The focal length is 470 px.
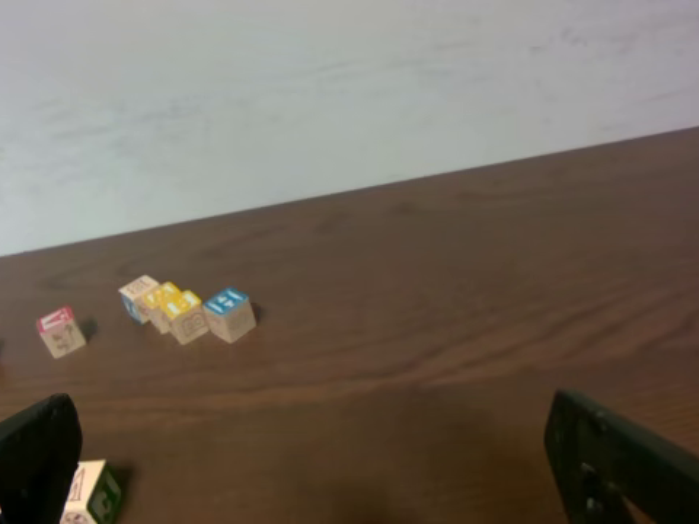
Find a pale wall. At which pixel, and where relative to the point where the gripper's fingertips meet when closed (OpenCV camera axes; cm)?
(278,88), offset (-7.2, -23.6, 44.5)

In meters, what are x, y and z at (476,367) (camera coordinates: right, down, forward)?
(0.085, 0.071, 0.330)

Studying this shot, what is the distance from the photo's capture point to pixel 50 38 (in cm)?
48.3

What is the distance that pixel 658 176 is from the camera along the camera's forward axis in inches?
20.62

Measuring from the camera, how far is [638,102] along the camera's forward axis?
1.973ft

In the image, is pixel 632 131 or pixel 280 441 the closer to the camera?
pixel 280 441

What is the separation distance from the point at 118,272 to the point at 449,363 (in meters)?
0.381

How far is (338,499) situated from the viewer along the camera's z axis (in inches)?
10.18

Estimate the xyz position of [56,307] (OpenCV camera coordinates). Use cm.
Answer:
(-30.9, 4.8, 46.8)

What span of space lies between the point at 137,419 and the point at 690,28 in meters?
0.698

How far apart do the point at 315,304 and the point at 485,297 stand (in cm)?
14.1

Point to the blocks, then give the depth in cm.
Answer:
(91, 494), 24.4 cm

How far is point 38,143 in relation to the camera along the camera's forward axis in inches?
21.11

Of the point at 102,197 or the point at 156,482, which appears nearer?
the point at 156,482

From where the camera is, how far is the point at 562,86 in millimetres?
580

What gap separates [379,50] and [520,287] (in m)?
0.311

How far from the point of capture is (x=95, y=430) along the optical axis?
32.0 centimetres

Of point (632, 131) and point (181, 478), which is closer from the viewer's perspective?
point (181, 478)

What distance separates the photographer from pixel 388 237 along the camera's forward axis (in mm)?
496
